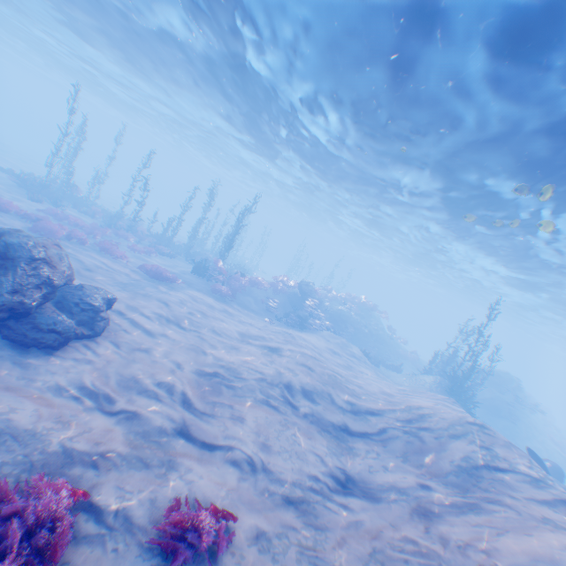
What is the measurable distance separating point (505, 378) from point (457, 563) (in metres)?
28.2

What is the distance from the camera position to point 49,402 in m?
5.90

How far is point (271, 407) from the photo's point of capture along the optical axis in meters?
8.80

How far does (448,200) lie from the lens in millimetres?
17891

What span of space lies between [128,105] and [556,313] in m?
58.8

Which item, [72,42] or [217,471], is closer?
[217,471]

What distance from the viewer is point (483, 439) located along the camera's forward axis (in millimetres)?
8391

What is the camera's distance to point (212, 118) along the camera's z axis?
25.9 meters

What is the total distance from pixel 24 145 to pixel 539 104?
233ft

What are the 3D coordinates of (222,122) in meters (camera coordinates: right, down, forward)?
(-5.51, -14.59, 25.72)

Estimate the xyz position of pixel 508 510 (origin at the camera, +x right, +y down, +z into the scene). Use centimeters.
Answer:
(460, 466, 579)

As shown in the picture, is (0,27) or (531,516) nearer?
(531,516)

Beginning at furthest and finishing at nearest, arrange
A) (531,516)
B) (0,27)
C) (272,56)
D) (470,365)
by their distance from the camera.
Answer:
(0,27) → (470,365) → (272,56) → (531,516)

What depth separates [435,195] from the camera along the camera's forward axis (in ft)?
59.8

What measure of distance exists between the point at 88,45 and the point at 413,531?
1437 inches

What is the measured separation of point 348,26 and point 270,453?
13.3m

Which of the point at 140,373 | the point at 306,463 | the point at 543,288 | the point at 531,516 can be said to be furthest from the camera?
the point at 543,288

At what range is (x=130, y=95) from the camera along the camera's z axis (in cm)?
3347

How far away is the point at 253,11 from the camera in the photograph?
432 inches

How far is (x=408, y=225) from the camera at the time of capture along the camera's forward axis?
27406 millimetres

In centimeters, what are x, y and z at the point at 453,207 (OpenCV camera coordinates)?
(1116, -496, 1855)

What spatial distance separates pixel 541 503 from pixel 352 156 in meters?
18.4

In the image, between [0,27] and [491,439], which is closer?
[491,439]
